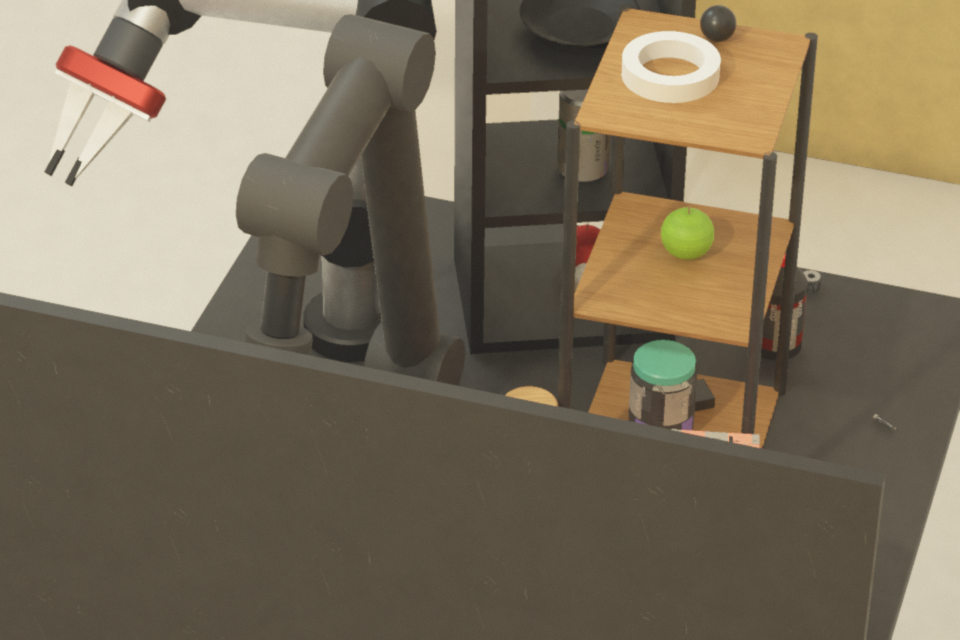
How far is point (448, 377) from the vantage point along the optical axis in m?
3.734

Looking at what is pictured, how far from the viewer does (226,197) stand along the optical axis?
5693mm

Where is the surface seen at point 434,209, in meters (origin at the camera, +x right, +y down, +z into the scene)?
(-0.063, -0.152, 4.216)

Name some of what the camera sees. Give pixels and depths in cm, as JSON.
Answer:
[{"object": "ball", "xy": [718, 23], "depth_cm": 353.7}, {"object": "plate", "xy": [573, 20], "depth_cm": 381.5}]

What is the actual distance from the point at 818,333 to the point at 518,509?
93.6cm

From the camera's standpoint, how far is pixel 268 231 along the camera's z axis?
3249mm

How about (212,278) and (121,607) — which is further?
(212,278)

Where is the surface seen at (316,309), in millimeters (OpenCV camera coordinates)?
(-212, -14, 3979)

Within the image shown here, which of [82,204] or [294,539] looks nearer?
[294,539]

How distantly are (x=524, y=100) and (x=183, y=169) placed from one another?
32.03 inches

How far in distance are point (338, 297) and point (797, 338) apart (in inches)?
23.39

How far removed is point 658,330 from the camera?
3573 mm

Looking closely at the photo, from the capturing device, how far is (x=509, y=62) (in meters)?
3.746

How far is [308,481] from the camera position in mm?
3248

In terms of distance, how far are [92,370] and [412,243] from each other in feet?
1.561

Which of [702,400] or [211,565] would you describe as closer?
[211,565]

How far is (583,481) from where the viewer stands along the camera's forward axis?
10.265 feet

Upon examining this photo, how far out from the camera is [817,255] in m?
5.567
